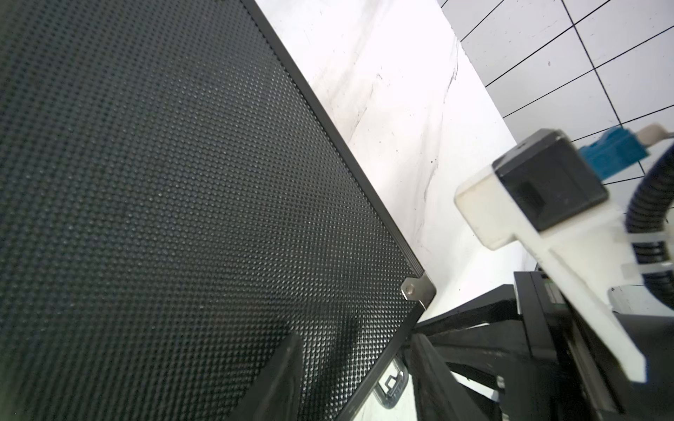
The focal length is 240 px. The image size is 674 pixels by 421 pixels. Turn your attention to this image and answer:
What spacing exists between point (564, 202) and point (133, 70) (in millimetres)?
162

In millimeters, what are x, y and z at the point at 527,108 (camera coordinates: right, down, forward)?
(282, -148, 363)

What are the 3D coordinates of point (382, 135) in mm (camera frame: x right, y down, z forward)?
(35, -65, 218)

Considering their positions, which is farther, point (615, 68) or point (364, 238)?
point (615, 68)

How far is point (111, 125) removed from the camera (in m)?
0.078

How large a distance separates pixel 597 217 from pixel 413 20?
283 millimetres

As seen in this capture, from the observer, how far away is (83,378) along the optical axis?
0.065 m

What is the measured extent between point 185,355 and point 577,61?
1.574 ft

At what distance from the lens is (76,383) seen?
0.064 m

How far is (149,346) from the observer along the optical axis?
7.2 cm

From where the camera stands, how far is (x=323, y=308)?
104mm

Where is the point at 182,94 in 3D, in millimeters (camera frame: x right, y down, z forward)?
(-63, -42, 91)

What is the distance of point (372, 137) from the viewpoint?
211 millimetres

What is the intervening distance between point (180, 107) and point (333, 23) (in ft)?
0.588

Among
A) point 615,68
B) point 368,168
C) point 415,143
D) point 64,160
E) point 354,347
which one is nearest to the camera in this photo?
point 64,160

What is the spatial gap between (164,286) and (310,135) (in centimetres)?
8.3

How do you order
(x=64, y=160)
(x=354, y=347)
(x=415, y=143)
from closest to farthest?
(x=64, y=160) < (x=354, y=347) < (x=415, y=143)

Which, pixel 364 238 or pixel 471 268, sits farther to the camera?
pixel 471 268

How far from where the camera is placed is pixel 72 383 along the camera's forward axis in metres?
0.064

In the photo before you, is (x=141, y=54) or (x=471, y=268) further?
(x=471, y=268)

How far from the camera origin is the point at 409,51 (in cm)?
26.0

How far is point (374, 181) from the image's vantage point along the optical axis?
20.3 cm

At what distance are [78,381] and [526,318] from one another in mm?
172
